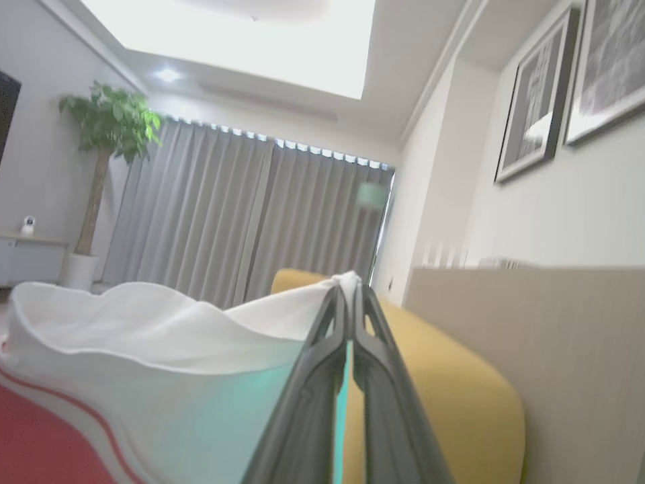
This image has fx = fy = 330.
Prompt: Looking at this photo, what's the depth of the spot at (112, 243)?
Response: 4.007 m

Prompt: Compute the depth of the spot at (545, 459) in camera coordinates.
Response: 0.498 m

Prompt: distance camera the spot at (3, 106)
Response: 2.466 m

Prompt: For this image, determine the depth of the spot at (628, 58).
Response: 0.875 m

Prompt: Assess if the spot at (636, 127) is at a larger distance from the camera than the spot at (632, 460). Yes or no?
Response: yes

